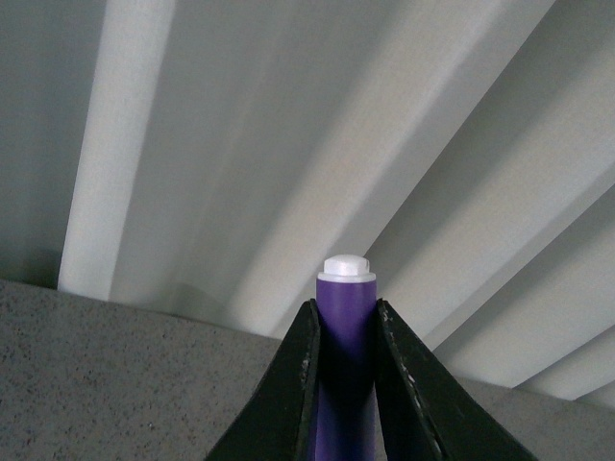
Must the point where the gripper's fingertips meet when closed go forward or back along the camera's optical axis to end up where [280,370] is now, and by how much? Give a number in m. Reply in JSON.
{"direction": "back", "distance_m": 0.029}

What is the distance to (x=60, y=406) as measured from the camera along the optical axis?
0.841ft

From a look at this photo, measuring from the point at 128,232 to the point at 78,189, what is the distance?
4.6 centimetres

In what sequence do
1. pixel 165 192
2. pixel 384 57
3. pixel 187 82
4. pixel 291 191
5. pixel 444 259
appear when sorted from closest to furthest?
pixel 187 82
pixel 384 57
pixel 165 192
pixel 291 191
pixel 444 259

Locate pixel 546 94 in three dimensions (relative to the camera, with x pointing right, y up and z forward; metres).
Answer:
(0.178, 0.105, 0.284)

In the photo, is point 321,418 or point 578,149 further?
point 578,149

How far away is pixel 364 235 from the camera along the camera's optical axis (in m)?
0.325

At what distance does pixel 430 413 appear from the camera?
2.47 inches

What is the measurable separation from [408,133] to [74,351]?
0.956 feet

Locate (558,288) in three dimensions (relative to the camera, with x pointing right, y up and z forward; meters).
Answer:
(0.277, -0.058, 0.419)

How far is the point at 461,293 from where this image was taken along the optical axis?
364 millimetres

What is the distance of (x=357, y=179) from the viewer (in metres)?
0.283

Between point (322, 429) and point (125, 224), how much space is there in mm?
239

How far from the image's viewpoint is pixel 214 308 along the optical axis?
407 millimetres

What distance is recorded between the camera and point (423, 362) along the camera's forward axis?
7.5 cm

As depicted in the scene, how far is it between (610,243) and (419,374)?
419mm

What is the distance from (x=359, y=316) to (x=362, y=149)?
20.6cm

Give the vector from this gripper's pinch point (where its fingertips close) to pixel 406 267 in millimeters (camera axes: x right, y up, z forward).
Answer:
(91, -11, 284)

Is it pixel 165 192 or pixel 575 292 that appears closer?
pixel 165 192

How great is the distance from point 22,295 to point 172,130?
7.48 inches

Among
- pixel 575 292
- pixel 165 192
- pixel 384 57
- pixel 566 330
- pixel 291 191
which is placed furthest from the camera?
pixel 566 330

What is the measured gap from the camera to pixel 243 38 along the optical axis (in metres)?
0.234

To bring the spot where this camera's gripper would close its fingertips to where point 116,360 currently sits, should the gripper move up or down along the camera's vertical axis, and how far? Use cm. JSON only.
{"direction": "down", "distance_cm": 7.6}

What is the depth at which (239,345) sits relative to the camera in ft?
1.206

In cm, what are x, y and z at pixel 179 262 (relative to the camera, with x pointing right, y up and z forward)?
(-11.9, -2.5, 35.5)

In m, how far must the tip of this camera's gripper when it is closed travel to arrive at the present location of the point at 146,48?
0.185

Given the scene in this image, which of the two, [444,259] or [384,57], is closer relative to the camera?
[384,57]
